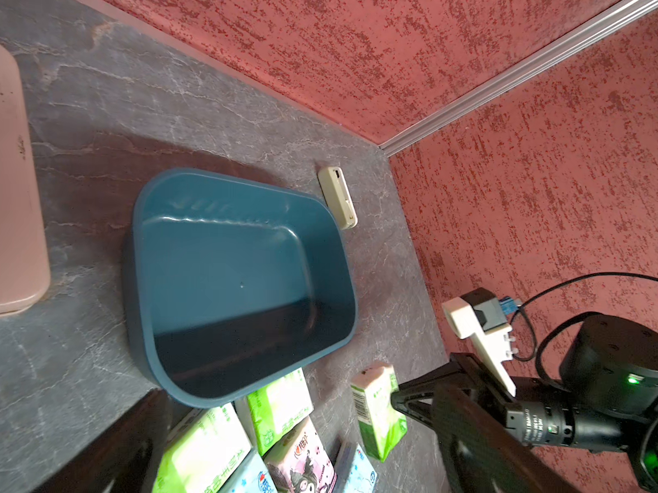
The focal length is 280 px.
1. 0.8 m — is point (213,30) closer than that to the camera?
Yep.
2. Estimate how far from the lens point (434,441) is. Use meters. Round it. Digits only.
0.56
